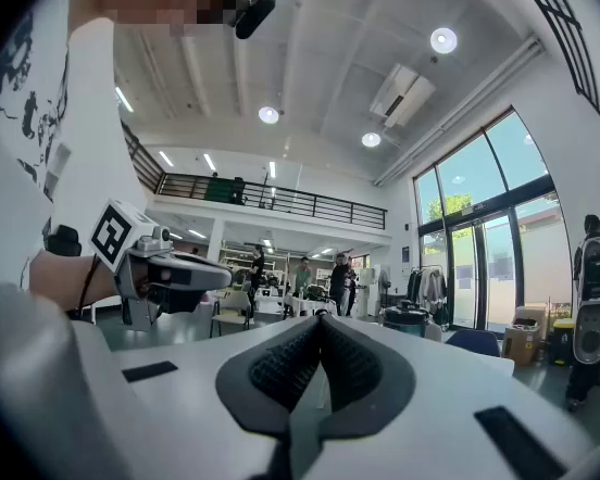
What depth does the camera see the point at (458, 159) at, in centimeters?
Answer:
319.3 centimeters
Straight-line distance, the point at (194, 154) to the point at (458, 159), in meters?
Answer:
10.849 meters
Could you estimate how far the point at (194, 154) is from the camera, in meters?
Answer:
7.041 meters
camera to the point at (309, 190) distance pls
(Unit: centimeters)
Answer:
621.6 centimeters
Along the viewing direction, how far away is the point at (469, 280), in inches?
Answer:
107.2 inches
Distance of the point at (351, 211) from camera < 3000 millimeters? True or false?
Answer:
false
